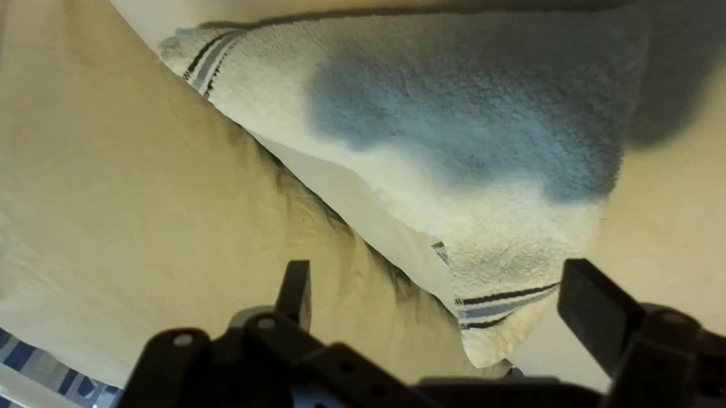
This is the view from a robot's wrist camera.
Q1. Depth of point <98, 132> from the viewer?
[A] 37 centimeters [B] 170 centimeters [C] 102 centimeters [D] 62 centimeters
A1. [A]

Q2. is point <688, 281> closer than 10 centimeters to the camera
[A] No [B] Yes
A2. [A]

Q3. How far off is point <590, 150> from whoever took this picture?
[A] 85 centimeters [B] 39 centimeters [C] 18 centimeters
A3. [C]

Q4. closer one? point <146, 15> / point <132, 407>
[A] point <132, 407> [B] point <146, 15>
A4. [A]

